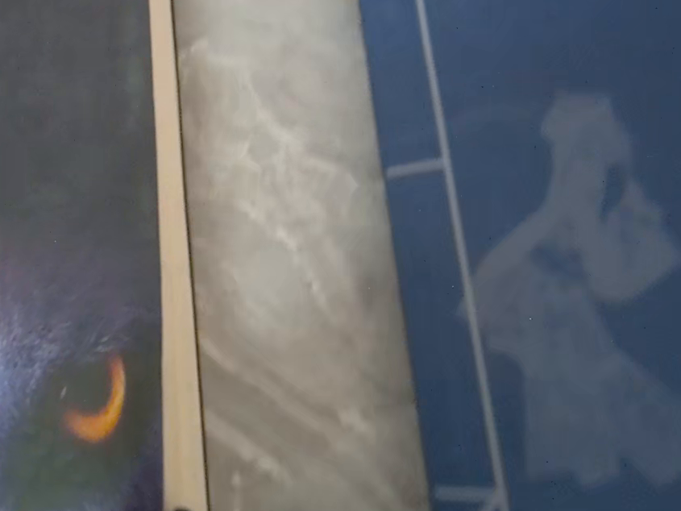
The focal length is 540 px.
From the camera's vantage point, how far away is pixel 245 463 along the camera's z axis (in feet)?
0.354

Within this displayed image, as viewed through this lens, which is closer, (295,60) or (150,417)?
(150,417)

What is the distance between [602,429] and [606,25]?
58 mm

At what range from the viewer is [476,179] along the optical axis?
10.1cm

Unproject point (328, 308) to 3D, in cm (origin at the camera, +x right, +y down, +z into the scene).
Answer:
(-0.3, 0.9, 11.0)

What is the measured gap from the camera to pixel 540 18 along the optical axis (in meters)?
0.103

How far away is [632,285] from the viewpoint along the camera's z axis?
99 mm

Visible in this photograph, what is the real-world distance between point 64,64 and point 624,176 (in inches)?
3.93

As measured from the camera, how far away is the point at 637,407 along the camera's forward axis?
0.098 metres

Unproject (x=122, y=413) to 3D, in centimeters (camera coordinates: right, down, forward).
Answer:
(-3.9, 2.7, 9.4)

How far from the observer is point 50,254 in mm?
98

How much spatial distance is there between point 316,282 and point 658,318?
0.050 meters

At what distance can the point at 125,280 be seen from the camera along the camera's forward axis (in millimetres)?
96

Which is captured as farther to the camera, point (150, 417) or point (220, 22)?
point (220, 22)

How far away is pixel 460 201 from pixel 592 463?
40 mm

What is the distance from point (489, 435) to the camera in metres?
0.098
